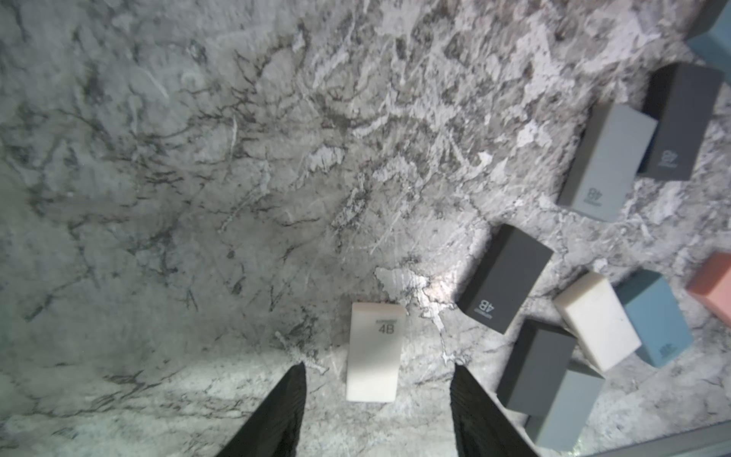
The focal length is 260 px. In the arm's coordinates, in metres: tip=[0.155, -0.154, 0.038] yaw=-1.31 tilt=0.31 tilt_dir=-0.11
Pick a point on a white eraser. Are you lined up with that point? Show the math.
White eraser: at (374, 352)
Going straight down, the gripper lands at: (368, 342)
Offset right in the picture: about 0.003 m
Offset up in the picture: about -0.005 m
Picture right, in the arm's axes = (cos(yaw), sin(yaw)) = (cos(-1.31), sin(-1.31)) = (0.258, -0.966)
Picture up, in the arm's axes = (-sin(yaw), cos(yaw)) = (0.966, 0.258)
Move = offset right * picture right + offset up * picture up = 0.003 * (0.258, -0.966) + (-0.005) * (0.966, 0.258) = (-0.004, -0.004) m
Goal = tip + move = (0.155, -0.154) + (-0.004, -0.004) = (0.151, -0.158) m
Length of the move = sqrt((-0.004)^2 + (-0.004)^2) = 0.006 m
Lined up (within 0.02 m)? 0.006 < 0.02, so yes
